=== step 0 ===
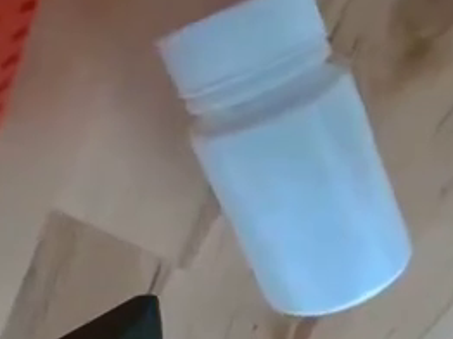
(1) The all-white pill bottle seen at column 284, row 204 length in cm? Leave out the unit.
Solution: 7.1
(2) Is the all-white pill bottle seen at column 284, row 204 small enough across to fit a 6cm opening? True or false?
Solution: true
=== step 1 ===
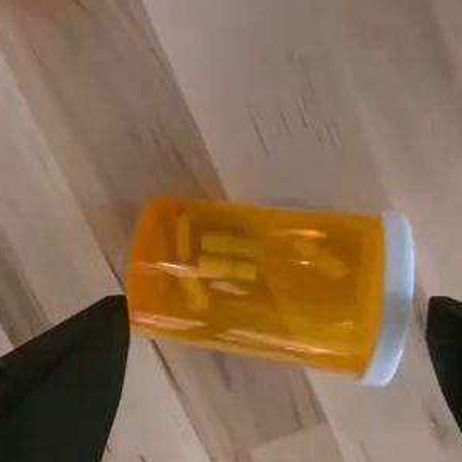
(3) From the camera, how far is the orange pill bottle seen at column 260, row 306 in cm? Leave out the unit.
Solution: 12.9
